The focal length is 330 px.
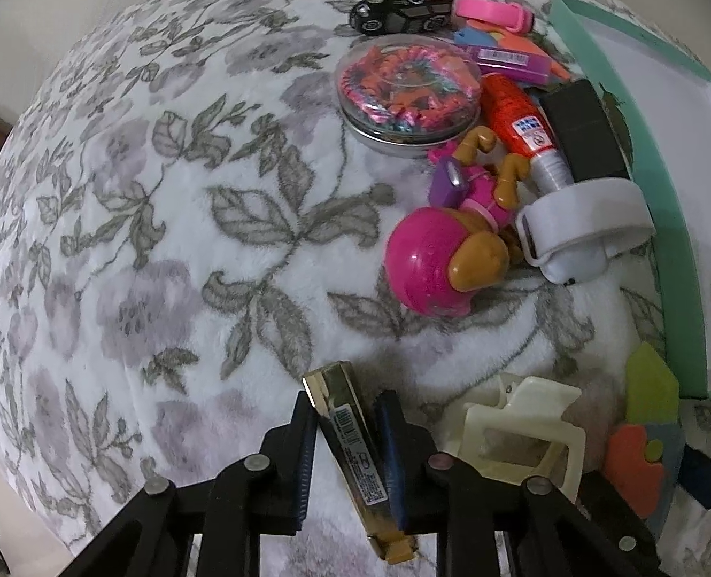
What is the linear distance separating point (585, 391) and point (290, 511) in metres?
0.12

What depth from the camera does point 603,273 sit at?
121mm

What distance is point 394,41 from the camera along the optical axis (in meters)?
0.13

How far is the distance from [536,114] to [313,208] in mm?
118

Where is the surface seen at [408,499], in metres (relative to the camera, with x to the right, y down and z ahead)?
(0.013, 0.048, 0.064)

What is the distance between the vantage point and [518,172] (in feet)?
0.37

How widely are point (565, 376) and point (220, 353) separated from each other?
148 millimetres

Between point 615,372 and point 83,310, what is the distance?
28.4 cm

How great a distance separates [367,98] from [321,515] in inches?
7.03

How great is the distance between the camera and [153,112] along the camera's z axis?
0.18 m

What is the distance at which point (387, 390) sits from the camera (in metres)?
0.12

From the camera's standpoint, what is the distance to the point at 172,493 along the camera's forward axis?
0.190 ft

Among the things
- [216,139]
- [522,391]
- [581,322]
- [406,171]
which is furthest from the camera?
[216,139]

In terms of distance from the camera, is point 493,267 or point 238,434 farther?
point 238,434

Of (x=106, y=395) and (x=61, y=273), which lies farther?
(x=61, y=273)

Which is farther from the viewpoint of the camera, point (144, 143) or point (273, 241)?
point (144, 143)

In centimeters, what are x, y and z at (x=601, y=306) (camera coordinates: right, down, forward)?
(11.1, 0.5, 11.7)

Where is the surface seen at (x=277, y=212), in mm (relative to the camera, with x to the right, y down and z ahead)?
(-35, -35, 145)

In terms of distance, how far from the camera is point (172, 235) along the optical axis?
0.15m

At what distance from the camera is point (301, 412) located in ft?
0.33

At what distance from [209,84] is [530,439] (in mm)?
273

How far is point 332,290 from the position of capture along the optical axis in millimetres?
133

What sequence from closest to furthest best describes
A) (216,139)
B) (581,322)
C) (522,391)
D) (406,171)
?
(522,391) < (581,322) < (406,171) < (216,139)
